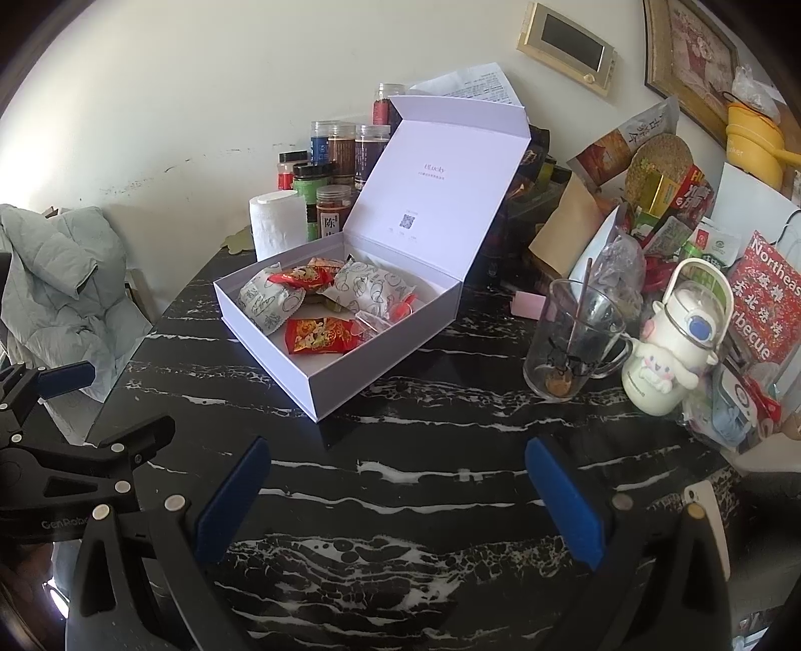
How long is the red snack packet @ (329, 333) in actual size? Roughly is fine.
About 0.08 m.
